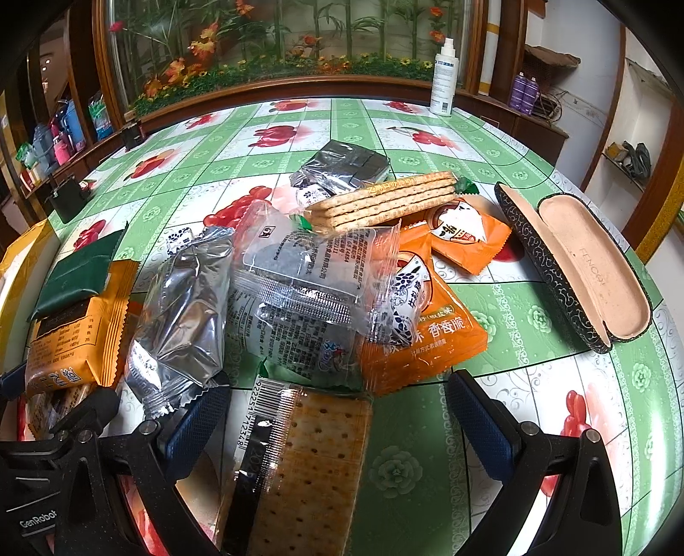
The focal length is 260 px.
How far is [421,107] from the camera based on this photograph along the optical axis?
433mm

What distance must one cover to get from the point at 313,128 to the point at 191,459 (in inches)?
15.19

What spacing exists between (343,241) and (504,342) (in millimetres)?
105

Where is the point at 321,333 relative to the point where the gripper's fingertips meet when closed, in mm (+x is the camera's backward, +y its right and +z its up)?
(29, -7, 22)

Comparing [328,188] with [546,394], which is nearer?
[546,394]

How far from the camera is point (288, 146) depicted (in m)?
0.276

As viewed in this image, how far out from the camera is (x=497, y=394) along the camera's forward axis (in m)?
0.107

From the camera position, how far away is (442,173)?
13.9 cm

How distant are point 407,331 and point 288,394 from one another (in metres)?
0.056

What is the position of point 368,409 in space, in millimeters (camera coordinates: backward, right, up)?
(-93, 12, -44)

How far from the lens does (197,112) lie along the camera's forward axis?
88.3cm

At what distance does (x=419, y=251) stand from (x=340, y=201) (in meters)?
0.050

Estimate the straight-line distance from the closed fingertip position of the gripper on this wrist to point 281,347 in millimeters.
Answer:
38

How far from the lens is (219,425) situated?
0.101 metres

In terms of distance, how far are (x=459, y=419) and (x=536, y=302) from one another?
0.104 metres

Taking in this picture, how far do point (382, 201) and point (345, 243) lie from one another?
0.140ft

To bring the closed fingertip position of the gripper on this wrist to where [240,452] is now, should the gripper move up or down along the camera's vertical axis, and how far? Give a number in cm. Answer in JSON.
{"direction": "down", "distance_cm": 2.1}

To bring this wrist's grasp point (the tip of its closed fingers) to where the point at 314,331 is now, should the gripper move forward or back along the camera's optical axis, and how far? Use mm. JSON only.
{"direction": "back", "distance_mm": 29}

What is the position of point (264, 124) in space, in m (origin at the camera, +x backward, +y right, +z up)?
(-0.344, -0.117, 0.273)

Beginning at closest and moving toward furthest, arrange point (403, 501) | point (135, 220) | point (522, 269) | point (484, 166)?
1. point (403, 501)
2. point (522, 269)
3. point (135, 220)
4. point (484, 166)

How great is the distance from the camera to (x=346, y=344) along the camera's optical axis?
101mm

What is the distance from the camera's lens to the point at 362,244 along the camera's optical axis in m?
0.110

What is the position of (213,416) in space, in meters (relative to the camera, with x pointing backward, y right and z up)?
(-0.088, -0.049, -0.048)

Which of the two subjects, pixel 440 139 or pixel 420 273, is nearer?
pixel 420 273

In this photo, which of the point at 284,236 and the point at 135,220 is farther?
the point at 135,220

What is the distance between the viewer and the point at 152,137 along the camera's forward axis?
411 mm

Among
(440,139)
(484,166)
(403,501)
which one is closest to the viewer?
(403,501)
